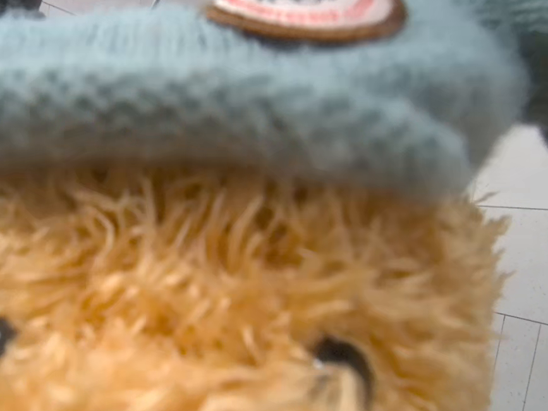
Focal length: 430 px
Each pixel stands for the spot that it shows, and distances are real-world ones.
the spot at pixel <502, 5> to the spot at pixel <169, 46> dist:
6 centimeters.
depth at the spot at pixel <169, 46>:
6 centimeters.
viewer distance to the spot at pixel <502, 5>:
9 centimeters.
farther target (the spot at pixel <487, 19>, the spot at pixel <96, 217>):
The spot at pixel <487, 19>.
sensor-to-spot at pixel <272, 203> distance:
6 centimeters.
distant one of the spot at pixel <81, 167>, the spot at pixel <502, 25>:
The spot at pixel <502, 25>.
